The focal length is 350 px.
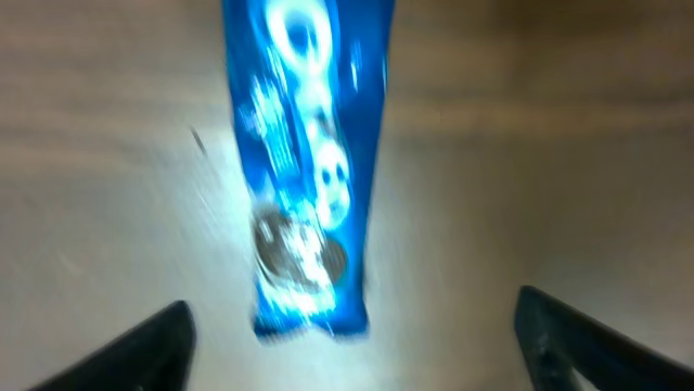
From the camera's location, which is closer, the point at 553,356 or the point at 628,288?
the point at 553,356

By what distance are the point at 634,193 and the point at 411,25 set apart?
15.0cm

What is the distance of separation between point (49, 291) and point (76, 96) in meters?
0.114

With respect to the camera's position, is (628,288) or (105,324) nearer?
(105,324)

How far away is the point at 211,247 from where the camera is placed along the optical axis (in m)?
0.178

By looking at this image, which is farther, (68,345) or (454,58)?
(68,345)

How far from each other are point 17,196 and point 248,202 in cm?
10.0

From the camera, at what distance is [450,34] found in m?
0.135

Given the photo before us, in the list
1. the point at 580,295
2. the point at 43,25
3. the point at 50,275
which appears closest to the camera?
the point at 43,25

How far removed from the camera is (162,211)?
0.165m

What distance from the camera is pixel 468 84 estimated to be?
0.145 metres

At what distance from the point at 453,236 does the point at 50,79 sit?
189 mm

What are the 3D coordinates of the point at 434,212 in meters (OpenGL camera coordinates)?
(0.046, -0.009, -0.178)

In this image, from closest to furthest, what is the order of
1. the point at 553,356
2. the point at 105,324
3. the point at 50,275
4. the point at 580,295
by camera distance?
the point at 553,356 → the point at 50,275 → the point at 105,324 → the point at 580,295

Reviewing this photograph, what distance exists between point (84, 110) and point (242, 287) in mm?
112

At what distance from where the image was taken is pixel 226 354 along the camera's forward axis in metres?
0.222

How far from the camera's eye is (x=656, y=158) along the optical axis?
0.563ft

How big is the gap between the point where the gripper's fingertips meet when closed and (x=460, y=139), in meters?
0.101

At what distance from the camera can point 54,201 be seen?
6.19 inches

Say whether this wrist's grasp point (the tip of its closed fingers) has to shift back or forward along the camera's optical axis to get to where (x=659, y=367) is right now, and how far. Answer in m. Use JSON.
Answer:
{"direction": "back", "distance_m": 0.040}

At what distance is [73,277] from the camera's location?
18.0 centimetres

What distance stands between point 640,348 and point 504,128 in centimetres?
11.3

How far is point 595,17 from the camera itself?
136mm

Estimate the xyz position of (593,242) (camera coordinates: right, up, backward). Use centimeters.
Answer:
(14.1, -2.8, -19.7)

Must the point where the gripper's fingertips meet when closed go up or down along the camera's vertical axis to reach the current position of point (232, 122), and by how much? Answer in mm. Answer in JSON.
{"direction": "up", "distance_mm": 64}

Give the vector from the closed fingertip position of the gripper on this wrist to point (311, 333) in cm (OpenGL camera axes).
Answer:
(-2.0, -5.2, -12.4)

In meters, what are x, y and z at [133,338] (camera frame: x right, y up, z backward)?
(-0.044, -0.030, -0.073)
